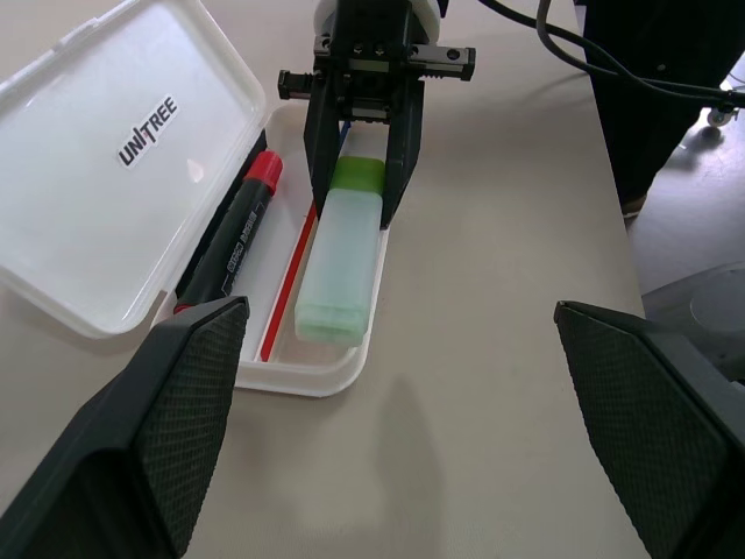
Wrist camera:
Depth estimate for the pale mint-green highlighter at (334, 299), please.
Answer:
17.9 cm
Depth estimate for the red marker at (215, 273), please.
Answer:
21.3 cm
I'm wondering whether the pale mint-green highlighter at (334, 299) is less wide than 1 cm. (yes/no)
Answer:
no
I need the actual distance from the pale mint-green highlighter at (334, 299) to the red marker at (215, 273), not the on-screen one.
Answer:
6.8 cm
